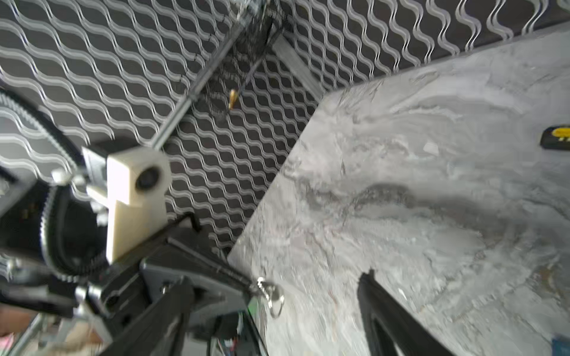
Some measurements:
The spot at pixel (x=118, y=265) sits 15 centimeters from the camera.
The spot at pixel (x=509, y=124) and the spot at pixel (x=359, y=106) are 34 centimeters apart.
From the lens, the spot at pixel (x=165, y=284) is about 15 centimeters away.
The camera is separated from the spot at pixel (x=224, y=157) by 73 centimeters.
